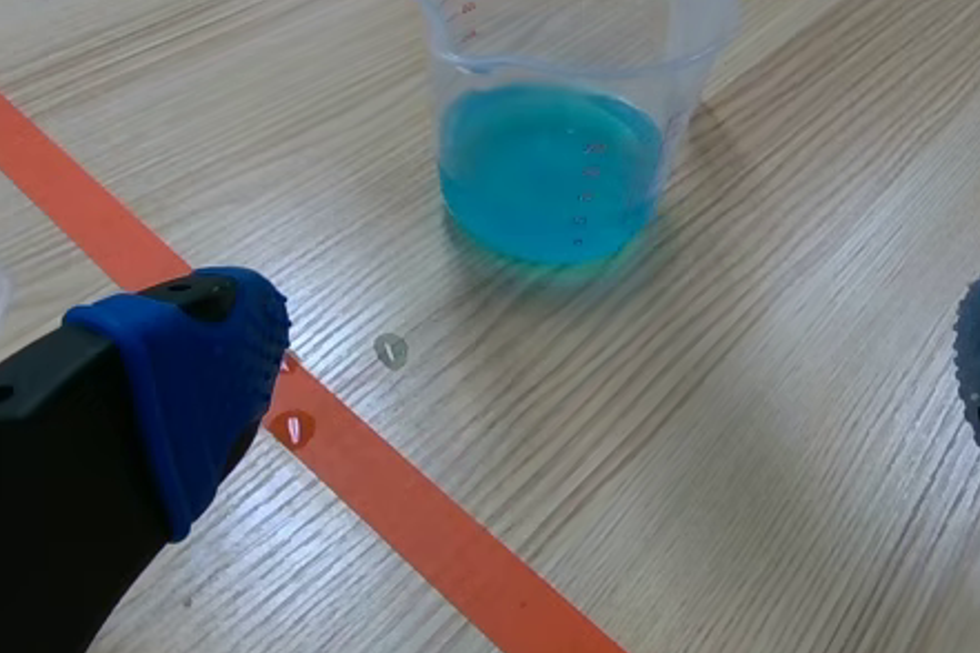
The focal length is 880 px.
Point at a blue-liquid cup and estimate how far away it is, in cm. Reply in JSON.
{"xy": [578, 23], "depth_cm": 30.9}
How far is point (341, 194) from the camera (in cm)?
30.6
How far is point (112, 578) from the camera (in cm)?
8.5
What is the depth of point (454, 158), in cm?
27.3
